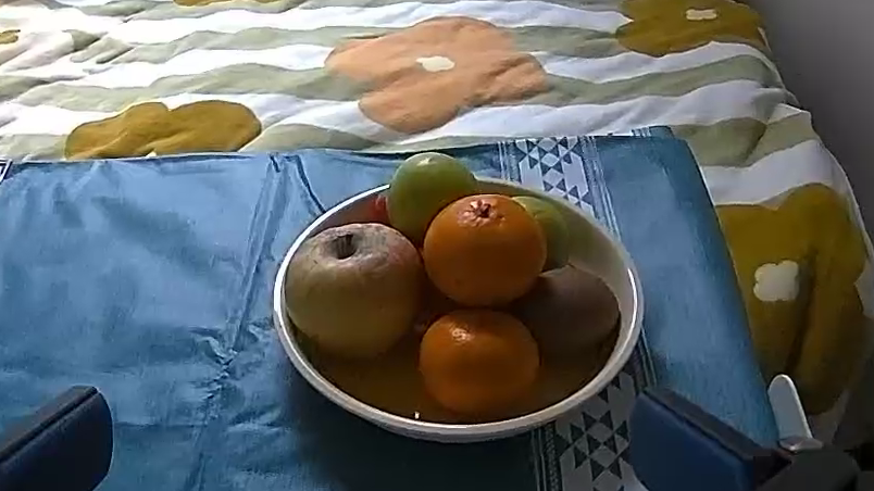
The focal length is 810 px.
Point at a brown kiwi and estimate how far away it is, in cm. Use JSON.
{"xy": [577, 310], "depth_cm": 40.7}
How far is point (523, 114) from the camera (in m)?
0.993
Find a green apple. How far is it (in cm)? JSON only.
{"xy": [433, 190], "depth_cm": 44.4}
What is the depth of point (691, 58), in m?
1.028
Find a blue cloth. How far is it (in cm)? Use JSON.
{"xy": [137, 318], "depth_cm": 47.8}
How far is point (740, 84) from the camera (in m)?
0.927
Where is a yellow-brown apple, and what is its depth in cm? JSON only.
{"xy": [354, 291], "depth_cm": 40.4}
